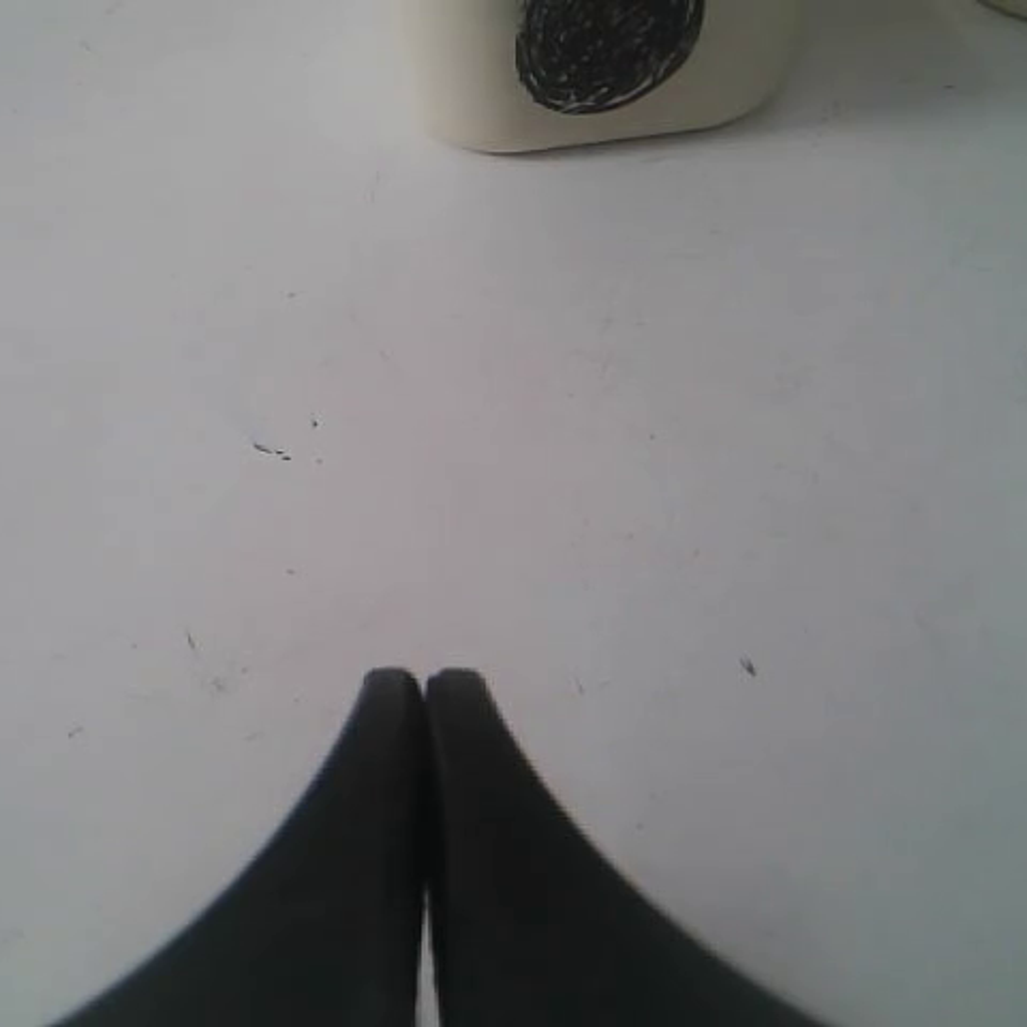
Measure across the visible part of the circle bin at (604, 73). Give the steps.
Physical span ≈ 12.4 cm
Edge pixels: (416, 75), (782, 75)
Span in pixels = 782 - 416 = 366 px
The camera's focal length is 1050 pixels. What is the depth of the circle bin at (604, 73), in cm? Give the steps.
Depth = focal length · physical span / span in pixels = 1050 · 12.4 / 366 = 35.6 cm
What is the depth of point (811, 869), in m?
0.232
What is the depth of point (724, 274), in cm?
34.7
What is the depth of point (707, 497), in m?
0.296
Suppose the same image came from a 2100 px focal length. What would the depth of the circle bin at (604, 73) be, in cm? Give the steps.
Depth = focal length · physical span / span in pixels = 2100 · 12.4 / 366 = 71.1 cm
